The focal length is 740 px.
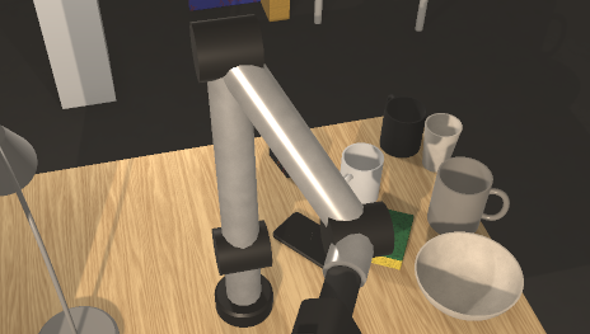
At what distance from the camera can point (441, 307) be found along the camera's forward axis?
1.090 m

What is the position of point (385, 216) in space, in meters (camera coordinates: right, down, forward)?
(0.110, 0.060, 0.893)

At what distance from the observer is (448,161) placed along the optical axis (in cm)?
124.0

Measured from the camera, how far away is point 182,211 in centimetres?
128.4

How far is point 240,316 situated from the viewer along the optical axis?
1.093 m

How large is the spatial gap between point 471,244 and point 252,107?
517 mm

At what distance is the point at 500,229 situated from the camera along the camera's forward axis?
2.118m

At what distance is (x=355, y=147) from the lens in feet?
4.228

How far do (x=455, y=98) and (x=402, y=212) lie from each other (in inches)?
53.64

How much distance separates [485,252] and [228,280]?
1.384 feet

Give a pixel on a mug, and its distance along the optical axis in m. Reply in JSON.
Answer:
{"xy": [459, 206], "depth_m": 1.200}

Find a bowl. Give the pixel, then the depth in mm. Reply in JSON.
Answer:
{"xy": [468, 276], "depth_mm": 1194}

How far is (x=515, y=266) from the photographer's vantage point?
115.3 cm

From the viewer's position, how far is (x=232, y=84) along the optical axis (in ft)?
2.796

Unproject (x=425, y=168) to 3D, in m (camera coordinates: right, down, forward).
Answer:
(0.240, 0.003, 1.375)

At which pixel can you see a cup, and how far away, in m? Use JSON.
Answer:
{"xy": [436, 144], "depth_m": 1.312}
